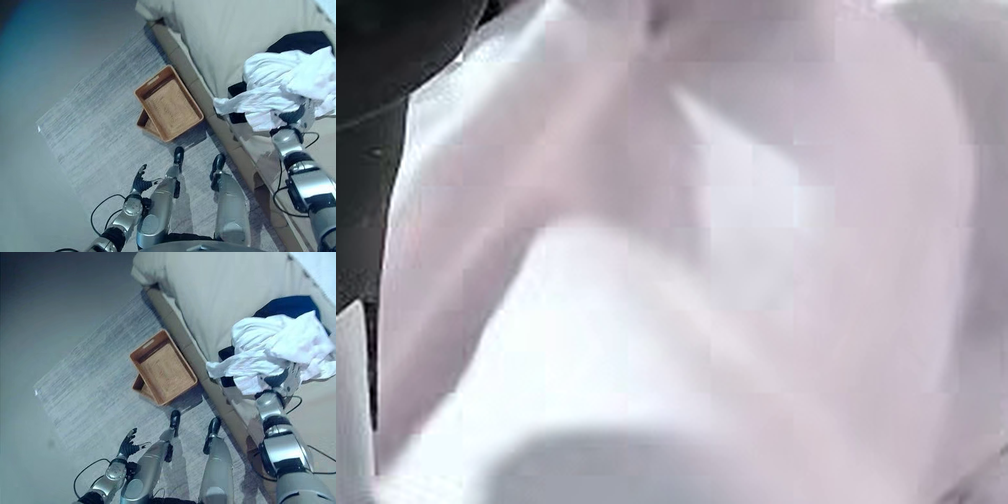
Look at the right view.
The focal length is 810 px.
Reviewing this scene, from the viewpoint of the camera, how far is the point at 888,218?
0.131 m

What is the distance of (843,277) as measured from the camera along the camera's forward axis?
0.127m

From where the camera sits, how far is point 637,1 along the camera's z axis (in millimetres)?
136

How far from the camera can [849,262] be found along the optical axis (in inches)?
5.06

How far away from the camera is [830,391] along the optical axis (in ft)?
0.364

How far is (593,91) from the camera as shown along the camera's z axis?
133mm
